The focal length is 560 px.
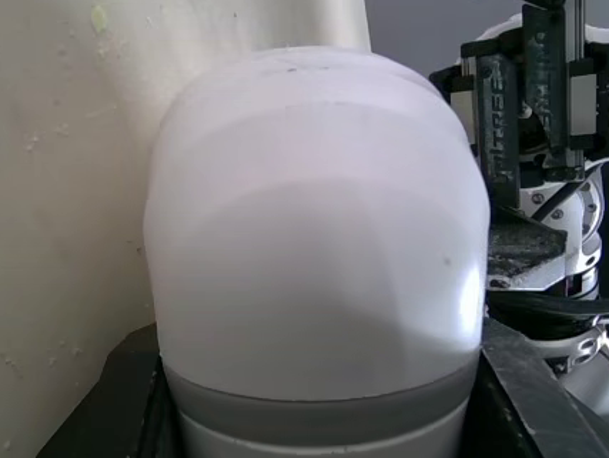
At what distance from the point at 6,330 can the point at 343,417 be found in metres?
0.043

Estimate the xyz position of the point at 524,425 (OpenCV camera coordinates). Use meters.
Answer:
(0.024, 0.021, 0.061)

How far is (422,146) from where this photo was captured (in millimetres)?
63

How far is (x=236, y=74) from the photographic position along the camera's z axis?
0.068 metres

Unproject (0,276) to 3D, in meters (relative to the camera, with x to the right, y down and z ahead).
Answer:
(-0.038, 0.006, 0.066)

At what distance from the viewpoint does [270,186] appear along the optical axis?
58 mm

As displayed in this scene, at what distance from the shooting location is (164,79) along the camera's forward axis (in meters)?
0.103

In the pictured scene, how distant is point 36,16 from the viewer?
0.242ft

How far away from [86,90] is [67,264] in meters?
0.026

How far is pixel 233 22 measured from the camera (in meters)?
0.139

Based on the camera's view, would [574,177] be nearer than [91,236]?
No

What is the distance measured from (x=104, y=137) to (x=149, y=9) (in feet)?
0.096

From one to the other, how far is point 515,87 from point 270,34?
0.279ft

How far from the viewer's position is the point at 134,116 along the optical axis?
0.092m

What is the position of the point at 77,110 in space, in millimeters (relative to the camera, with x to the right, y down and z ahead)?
(-33, -17, 79)

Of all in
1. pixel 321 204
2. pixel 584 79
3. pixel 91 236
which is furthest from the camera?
pixel 584 79

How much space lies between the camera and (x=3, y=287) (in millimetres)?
66

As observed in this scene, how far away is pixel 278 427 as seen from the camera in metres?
0.061

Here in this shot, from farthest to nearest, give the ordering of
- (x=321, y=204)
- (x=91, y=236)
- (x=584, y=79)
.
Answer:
(x=584, y=79)
(x=91, y=236)
(x=321, y=204)

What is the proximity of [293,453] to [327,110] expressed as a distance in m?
0.038

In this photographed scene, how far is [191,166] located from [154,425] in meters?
0.030

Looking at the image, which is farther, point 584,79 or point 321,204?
point 584,79

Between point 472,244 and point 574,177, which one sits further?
point 574,177
